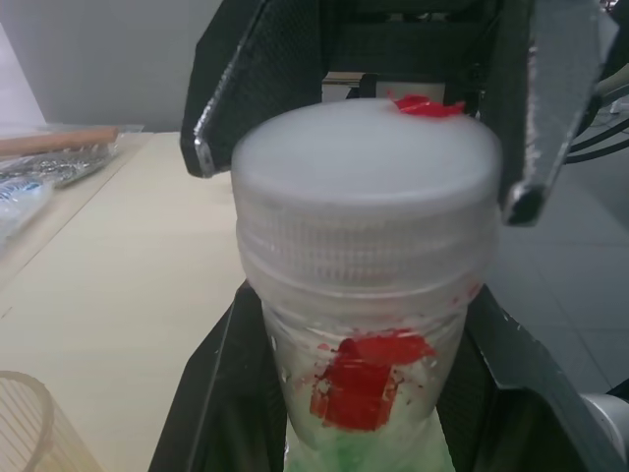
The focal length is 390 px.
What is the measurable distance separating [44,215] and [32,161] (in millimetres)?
89

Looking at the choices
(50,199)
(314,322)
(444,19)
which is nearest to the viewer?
(314,322)

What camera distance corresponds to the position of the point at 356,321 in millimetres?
52

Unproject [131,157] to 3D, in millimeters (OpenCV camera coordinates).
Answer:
(-253, -109, 534)

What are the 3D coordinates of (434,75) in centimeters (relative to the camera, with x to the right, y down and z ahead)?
(3.1, -4.2, 9.9)

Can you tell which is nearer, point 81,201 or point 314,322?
point 314,322

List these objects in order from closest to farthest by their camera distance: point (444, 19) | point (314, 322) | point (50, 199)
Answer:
1. point (314, 322)
2. point (444, 19)
3. point (50, 199)

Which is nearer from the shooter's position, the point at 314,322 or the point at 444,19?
the point at 314,322

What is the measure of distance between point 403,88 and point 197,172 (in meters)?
0.07

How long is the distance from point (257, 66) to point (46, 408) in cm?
13.7

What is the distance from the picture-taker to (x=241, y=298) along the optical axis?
68 millimetres

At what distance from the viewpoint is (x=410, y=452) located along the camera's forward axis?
0.222 ft

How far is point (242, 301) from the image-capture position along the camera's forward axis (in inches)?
2.65

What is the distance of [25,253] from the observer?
36.0 cm

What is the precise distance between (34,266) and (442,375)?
15.40 inches

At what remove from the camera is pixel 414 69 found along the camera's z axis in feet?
0.33

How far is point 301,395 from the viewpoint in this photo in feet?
0.20

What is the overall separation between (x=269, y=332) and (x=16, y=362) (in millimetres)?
284

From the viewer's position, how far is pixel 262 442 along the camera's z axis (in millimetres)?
60

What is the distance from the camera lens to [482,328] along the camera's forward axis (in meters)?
0.06

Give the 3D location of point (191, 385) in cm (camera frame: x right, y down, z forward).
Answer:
(-1.9, 2.3, 5.9)

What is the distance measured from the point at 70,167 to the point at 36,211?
90mm

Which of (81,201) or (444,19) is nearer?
(444,19)
